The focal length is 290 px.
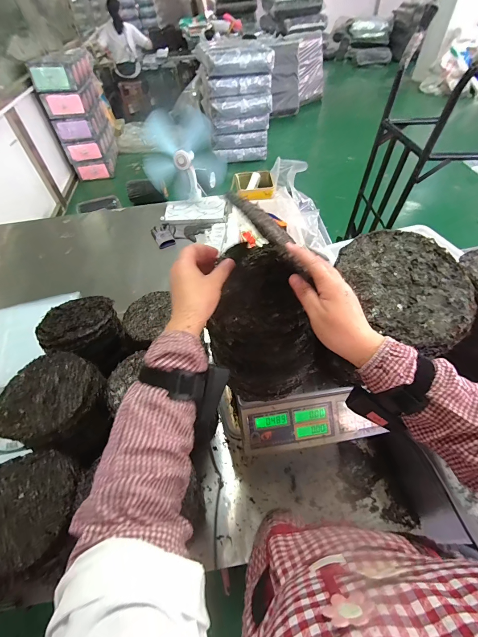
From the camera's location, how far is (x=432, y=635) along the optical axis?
20.4cm

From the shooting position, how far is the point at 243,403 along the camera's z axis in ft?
1.911

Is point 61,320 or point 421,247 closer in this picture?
point 421,247

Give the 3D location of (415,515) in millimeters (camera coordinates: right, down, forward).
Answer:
(415, 464, 678)

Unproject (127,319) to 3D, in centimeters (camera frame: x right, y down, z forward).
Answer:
(-29.8, 0.2, 76.9)

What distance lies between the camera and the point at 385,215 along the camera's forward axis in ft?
4.589

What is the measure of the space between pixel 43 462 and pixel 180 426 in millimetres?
443

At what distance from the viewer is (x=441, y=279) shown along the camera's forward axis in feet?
1.423

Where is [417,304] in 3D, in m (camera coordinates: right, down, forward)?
(0.259, -0.021, 0.419)

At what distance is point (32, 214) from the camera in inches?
91.38

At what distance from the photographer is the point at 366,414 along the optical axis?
36.5 centimetres

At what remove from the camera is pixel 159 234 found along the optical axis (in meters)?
1.366

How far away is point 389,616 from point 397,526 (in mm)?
551

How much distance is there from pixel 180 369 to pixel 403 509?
68.8 centimetres

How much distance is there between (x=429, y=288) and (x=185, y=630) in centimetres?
47.6

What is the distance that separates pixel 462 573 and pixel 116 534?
29.5 centimetres

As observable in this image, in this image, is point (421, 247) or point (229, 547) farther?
point (229, 547)

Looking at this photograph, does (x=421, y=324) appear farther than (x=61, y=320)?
No

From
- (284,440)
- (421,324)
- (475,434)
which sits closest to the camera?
(475,434)

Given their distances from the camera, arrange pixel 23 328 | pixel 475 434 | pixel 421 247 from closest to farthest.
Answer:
pixel 475 434 < pixel 421 247 < pixel 23 328

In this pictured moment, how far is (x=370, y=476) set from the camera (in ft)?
2.267

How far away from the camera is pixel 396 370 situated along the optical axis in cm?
31.3

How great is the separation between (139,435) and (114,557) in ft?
0.316
